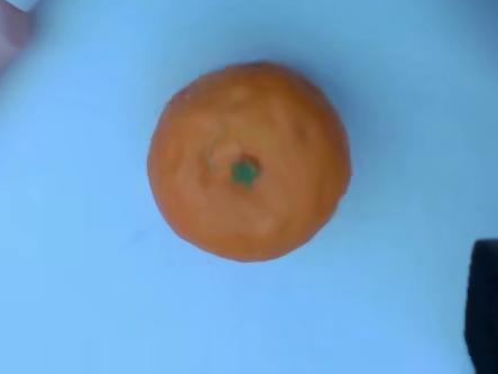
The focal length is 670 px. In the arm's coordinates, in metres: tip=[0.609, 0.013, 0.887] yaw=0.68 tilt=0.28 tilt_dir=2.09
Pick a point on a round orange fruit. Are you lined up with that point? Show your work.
Round orange fruit: pixel (248, 161)
Going straight down, the gripper lands at: (187, 165)
Offset right in the image ≈ 0.020 m
Offset up in the image ≈ 0.002 m
Image right, in the arm's axes = (cos(yaw), sin(yaw)) = (cos(0.68), sin(0.68)) = (0.778, 0.629)
Image up, in the arm's axes = (-sin(yaw), cos(yaw)) = (-0.629, 0.778)
Move = offset right × image right + offset up × image up = 0.020 × (0.778, 0.629) + 0.002 × (-0.629, 0.778) = (0.014, 0.014) m
Goal = tip + move = (0.609, 0.013) + (0.014, 0.014) = (0.623, 0.027) m
Distance to move = √(0.014² + 0.014²) = 0.01980 m
Lined up (within 0.02 m)? 0.01980 < 0.02, so yes
